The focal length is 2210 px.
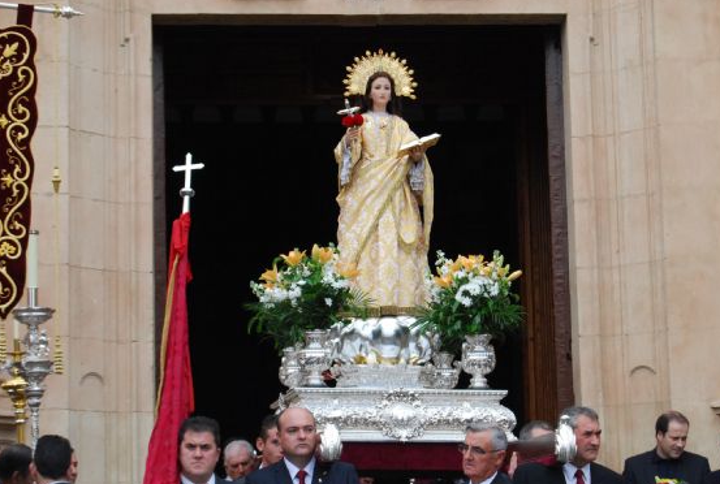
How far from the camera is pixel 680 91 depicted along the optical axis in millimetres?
18744

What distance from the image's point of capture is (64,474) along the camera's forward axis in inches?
461

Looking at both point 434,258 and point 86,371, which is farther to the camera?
point 434,258

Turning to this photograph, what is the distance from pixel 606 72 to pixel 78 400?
5.33 metres

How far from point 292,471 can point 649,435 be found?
6.61 metres

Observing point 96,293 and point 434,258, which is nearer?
point 96,293

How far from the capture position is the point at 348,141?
1746 cm

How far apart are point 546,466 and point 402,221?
472 centimetres

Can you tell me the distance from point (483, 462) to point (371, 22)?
7.77m

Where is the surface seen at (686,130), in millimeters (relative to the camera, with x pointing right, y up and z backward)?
(2770, 944, -18695)

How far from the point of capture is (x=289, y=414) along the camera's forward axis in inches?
486

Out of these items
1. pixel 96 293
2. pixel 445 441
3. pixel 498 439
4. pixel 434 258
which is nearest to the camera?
pixel 498 439

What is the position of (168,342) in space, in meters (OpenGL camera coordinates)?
(-1.13, -0.59, -12.99)

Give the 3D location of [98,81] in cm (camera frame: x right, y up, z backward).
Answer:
(-223, 137, -1881)

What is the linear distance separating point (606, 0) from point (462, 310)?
13.8 feet

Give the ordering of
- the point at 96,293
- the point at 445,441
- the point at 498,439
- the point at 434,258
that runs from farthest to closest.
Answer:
the point at 434,258 > the point at 96,293 > the point at 445,441 > the point at 498,439

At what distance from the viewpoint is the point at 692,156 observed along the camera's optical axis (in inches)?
735

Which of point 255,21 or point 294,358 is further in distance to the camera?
point 255,21

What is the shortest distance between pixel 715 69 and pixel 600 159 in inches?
48.9

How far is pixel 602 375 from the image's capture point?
18.8 m

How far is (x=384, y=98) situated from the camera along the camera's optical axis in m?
17.7

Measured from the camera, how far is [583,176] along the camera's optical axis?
19.1 metres

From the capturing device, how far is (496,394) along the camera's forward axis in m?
16.0
